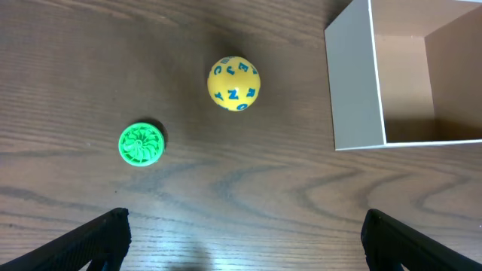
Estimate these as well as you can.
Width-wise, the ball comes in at 6.2 centimeters.
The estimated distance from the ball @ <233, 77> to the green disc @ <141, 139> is 13.0 centimeters.
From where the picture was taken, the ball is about 27.5 centimeters away.
